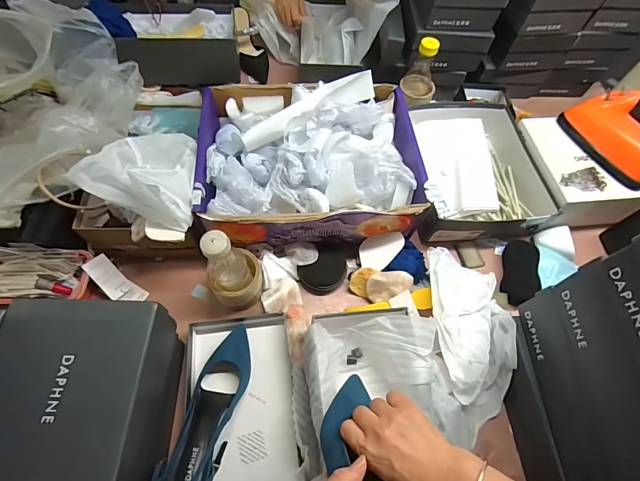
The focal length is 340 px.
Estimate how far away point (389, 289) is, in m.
0.623
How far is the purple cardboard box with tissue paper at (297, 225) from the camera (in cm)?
66.3
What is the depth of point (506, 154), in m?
0.719
